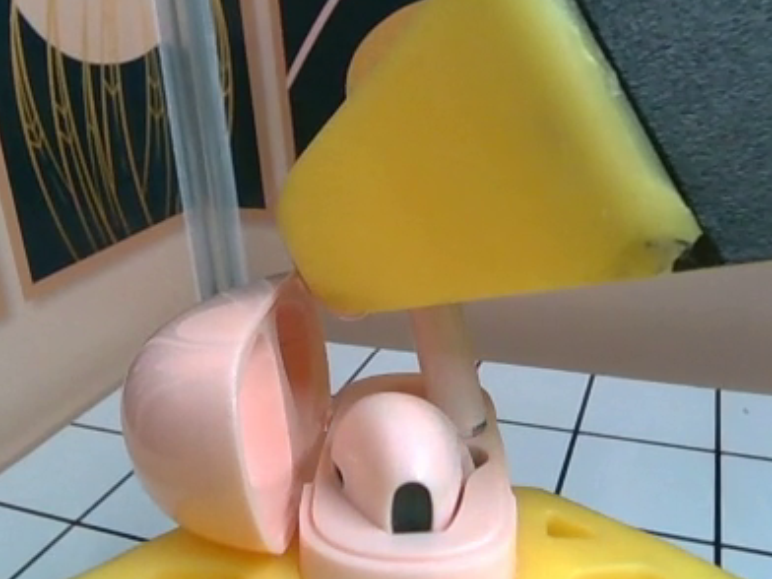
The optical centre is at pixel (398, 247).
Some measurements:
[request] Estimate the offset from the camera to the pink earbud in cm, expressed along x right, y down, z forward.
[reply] 0.0, 1.8, 6.9
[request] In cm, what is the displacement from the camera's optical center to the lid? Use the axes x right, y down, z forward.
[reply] -1.4, 1.2, 6.7
